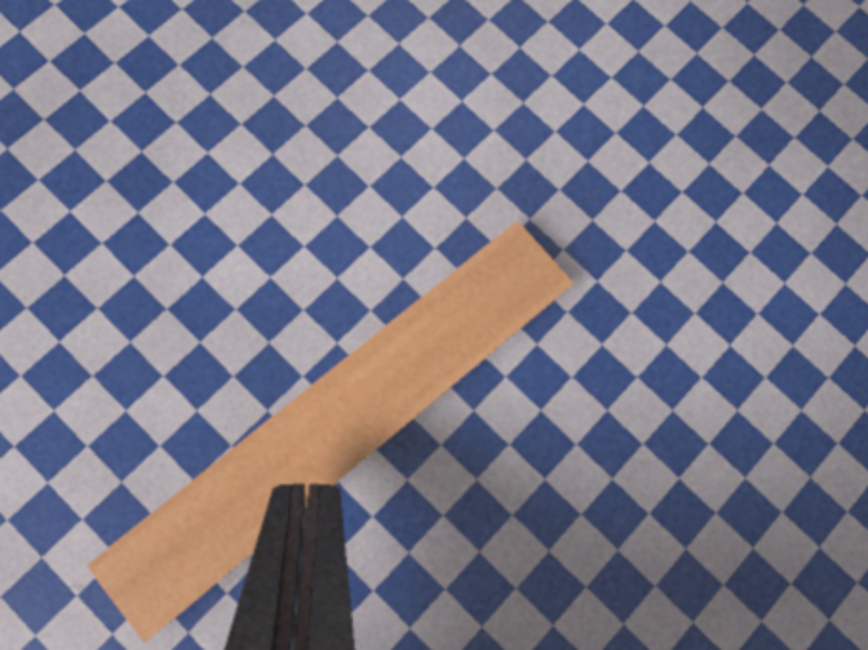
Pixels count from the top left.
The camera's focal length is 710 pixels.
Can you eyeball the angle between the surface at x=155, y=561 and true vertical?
About 90°

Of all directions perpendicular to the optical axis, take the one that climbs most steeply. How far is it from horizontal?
About 17°

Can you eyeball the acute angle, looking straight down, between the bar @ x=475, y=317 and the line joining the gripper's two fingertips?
About 40°

